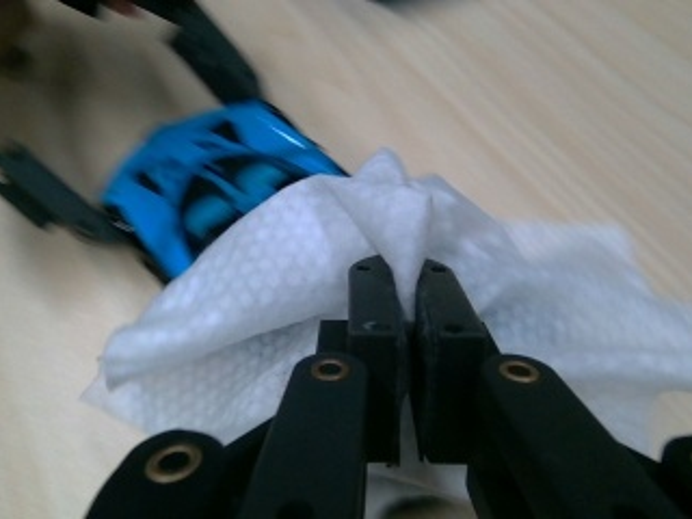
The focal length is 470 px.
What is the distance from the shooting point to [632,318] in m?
0.12

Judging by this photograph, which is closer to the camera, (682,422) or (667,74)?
(682,422)

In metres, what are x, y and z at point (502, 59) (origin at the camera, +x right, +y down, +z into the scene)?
(0.070, -0.090, 0.210)

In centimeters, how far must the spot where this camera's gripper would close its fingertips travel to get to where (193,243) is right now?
6.1

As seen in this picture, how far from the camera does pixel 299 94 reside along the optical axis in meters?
0.20

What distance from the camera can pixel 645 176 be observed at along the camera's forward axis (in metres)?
0.18

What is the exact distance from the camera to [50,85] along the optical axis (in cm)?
19.9

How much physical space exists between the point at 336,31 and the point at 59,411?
0.618ft

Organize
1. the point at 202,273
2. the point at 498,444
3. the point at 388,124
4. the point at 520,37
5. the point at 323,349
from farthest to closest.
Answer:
the point at 520,37
the point at 388,124
the point at 202,273
the point at 323,349
the point at 498,444

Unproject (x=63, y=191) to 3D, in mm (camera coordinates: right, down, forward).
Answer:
(-82, -20, 136)

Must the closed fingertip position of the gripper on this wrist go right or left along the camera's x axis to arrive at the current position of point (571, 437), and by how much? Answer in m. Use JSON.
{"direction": "right", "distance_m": 0.017}

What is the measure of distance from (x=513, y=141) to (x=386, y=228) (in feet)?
0.38

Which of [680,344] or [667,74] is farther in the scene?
[667,74]

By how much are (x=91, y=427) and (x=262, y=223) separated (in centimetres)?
8.4

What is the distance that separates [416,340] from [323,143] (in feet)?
0.40

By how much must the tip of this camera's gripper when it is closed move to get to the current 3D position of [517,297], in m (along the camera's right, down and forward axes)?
(0.034, 0.003, 0.008)

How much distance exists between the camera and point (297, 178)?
0.486 feet

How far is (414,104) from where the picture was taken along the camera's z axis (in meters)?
0.20

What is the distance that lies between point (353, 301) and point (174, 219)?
82 mm

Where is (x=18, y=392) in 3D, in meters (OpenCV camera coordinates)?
(-0.097, 0.039, 0.138)

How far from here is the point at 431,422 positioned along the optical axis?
7.4 cm

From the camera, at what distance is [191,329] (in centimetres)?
9.8

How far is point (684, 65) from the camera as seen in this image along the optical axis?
8.23 inches

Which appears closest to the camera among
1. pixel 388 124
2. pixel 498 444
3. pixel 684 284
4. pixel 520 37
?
pixel 498 444

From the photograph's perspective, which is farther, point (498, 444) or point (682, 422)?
point (682, 422)

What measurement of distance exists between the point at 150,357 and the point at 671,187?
0.19 meters

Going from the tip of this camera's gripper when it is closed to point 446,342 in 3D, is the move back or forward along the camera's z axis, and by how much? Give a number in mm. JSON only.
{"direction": "back", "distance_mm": 42}
